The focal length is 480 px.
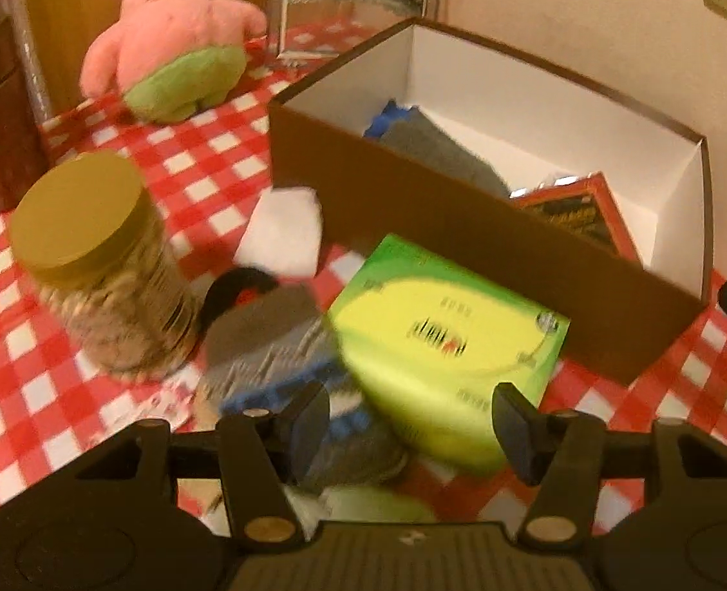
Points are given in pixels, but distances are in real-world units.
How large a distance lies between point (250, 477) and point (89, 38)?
2.065ft

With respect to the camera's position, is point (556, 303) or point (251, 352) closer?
point (251, 352)

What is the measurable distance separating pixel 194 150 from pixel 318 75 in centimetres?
17.9

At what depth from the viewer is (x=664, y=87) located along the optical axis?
0.39m

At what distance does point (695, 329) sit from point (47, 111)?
0.80 metres

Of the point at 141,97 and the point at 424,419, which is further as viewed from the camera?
the point at 141,97

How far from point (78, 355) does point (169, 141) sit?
263mm

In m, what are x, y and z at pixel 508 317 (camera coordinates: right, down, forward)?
(0.084, 0.013, 0.274)

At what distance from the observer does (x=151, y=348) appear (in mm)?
300

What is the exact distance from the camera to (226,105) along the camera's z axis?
0.53 meters

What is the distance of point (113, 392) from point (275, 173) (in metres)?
0.22

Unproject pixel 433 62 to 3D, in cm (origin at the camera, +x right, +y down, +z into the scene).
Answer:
(7.5, -26.2, 49.3)

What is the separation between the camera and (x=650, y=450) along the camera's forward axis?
79 millimetres

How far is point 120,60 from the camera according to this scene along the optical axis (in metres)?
0.43

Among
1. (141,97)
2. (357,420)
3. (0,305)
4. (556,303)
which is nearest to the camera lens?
(357,420)

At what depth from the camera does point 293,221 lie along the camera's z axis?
15.31 inches

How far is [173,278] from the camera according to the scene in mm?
299

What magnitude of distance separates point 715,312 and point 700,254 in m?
0.16

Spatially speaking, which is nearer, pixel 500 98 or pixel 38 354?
pixel 38 354

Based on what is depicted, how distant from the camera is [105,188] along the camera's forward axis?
0.815 feet

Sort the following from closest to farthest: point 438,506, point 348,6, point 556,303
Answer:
point 438,506 < point 556,303 < point 348,6

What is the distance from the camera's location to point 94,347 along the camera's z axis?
28.0 centimetres

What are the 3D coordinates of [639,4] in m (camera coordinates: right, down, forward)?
(0.273, -0.295, 0.362)
